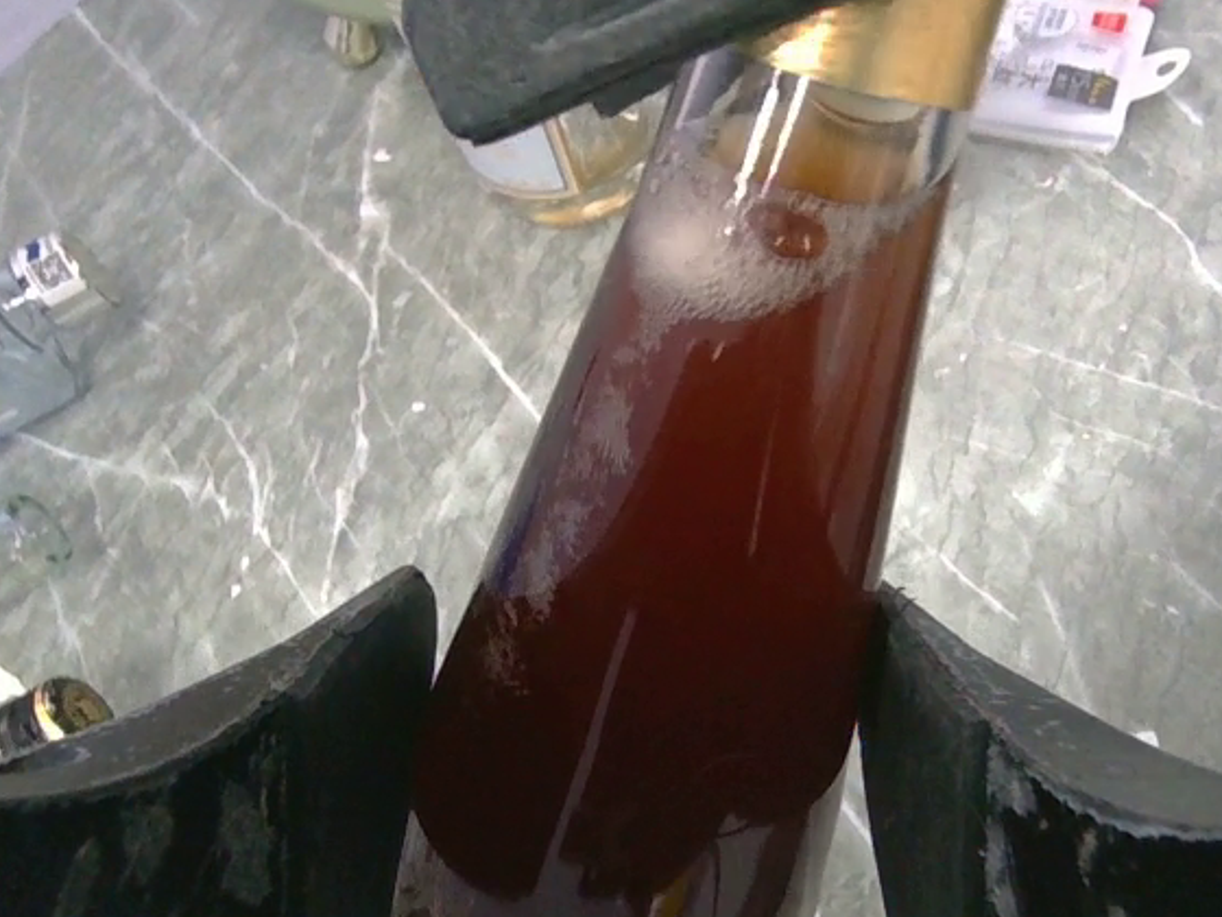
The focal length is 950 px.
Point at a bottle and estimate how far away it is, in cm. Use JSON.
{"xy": [642, 701], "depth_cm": 11.5}
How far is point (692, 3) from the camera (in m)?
0.079
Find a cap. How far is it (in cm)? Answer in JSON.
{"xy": [57, 271], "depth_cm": 34.8}
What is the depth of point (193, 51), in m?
0.485
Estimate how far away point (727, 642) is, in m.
0.115
